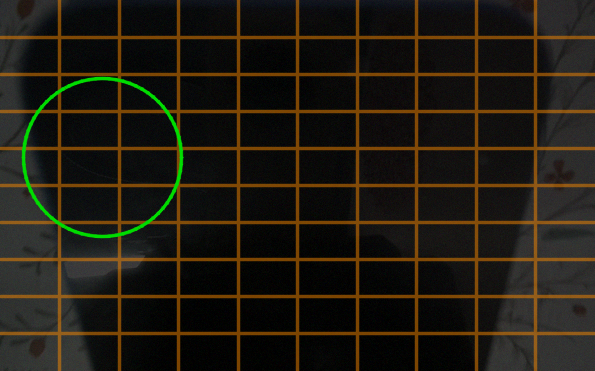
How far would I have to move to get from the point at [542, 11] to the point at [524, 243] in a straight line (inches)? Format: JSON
{"estimate_in": 4.0}
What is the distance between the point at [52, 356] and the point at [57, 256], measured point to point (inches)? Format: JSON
{"estimate_in": 2.0}
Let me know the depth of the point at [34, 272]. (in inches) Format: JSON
{"estimate_in": 6.4}
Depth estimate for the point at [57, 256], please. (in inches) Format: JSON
{"estimate_in": 6.4}
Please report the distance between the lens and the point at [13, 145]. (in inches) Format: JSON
{"estimate_in": 6.2}
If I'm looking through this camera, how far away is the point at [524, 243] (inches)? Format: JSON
{"estimate_in": 6.5}
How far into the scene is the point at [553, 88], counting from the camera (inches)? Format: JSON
{"estimate_in": 6.2}
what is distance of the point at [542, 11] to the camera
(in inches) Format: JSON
{"estimate_in": 6.1}
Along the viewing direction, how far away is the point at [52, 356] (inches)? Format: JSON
{"estimate_in": 6.5}
